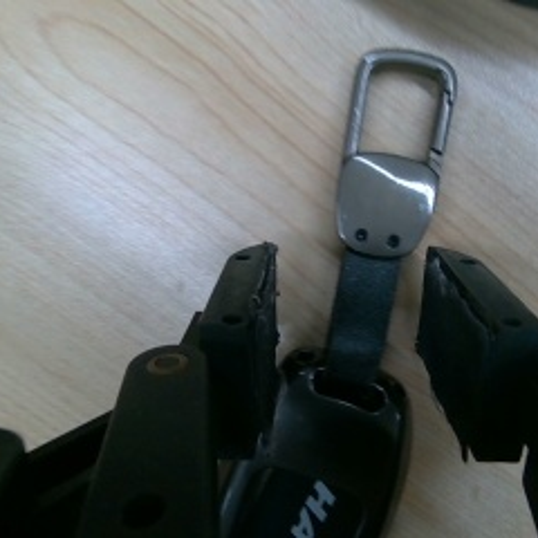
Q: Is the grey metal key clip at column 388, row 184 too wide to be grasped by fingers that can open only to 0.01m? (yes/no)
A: yes
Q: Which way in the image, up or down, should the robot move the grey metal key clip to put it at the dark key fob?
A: down
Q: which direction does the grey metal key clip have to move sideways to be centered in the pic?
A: left
